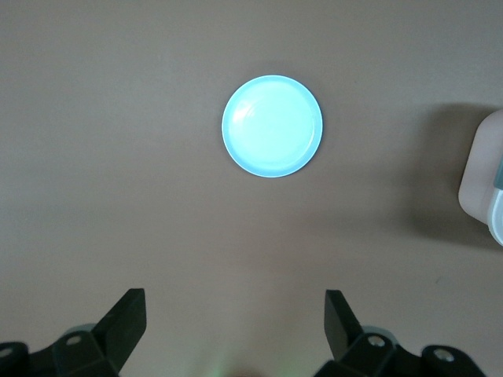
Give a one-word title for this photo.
Disc

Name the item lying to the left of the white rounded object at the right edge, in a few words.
a round light-blue disc

pointing at the blue plate at column 273, row 126: required horizontal and vertical move
Report lengths in cm. Roughly is fine. Number only. Positive means right and down.
[5, -15]

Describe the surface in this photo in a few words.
plain greyish-beige surface

